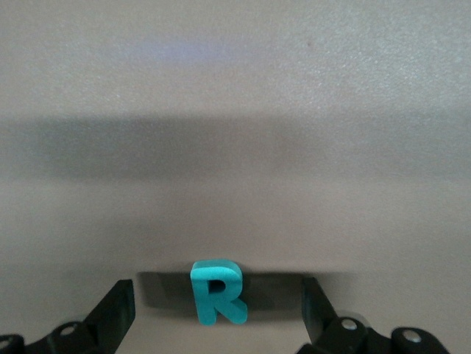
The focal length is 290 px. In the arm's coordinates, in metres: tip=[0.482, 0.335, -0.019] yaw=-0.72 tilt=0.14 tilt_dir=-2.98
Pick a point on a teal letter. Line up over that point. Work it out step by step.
Teal letter: at (216, 278)
Going straight down, the gripper lands at: (218, 282)
Gap right in the image ≈ 0.002 m
Gap up in the image ≈ 0.015 m
Image right, in the arm's axes = (cos(yaw), sin(yaw)) = (cos(-0.72), sin(-0.72)) = (0.752, -0.659)
Image up, in the arm's axes = (-sin(yaw), cos(yaw)) = (0.659, 0.752)
Move = gap right × image right + gap up × image up = 0.002 × (0.752, -0.659) + 0.015 × (0.659, 0.752) = (0.011, 0.010) m
New position = tip + move = (0.482, 0.335) + (0.011, 0.010) = (0.493, 0.345) m
Distance to move = √(0.011² + 0.010²) = 0.015 m
Already lined up (within 0.02 m)? 0.015 < 0.02, so yes
